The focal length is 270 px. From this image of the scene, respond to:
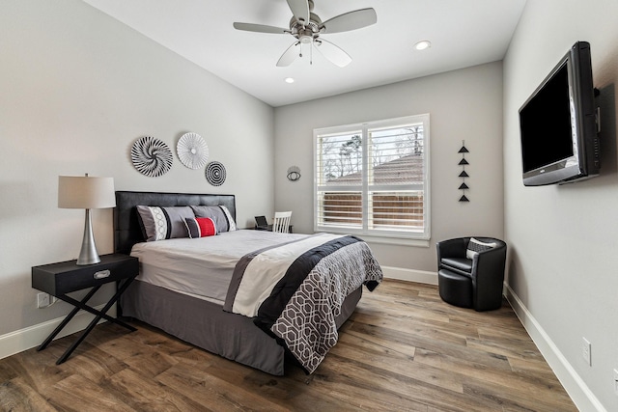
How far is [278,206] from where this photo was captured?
499cm

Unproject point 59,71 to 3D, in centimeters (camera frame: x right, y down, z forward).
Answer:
(-213, -114, 227)

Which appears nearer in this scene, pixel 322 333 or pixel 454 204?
pixel 322 333

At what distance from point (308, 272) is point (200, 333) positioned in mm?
1081

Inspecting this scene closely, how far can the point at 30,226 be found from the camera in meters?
2.13

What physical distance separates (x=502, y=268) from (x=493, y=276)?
0.41ft

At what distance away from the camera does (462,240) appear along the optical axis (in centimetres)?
335

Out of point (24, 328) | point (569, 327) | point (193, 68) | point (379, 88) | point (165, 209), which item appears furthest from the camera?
point (379, 88)

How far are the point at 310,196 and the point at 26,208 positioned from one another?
3.41 m

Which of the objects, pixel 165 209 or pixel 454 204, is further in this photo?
pixel 454 204

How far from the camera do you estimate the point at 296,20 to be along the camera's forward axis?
221 cm

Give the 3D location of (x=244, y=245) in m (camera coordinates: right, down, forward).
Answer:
(-0.58, 0.36, 2.42)

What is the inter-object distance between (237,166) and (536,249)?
12.3 ft

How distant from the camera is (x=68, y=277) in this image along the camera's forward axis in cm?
192

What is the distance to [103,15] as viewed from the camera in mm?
2549

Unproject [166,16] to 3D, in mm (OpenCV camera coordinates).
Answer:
(-1374, -1825, 2570)

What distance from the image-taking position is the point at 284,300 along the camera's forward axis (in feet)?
5.53

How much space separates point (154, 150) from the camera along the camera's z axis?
9.83 feet

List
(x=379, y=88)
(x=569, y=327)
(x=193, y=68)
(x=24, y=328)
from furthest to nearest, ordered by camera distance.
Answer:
(x=379, y=88)
(x=193, y=68)
(x=24, y=328)
(x=569, y=327)

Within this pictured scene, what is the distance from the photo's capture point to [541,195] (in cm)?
209

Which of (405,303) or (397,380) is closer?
(397,380)

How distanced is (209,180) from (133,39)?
5.68 feet

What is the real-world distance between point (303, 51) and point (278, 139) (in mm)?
2010
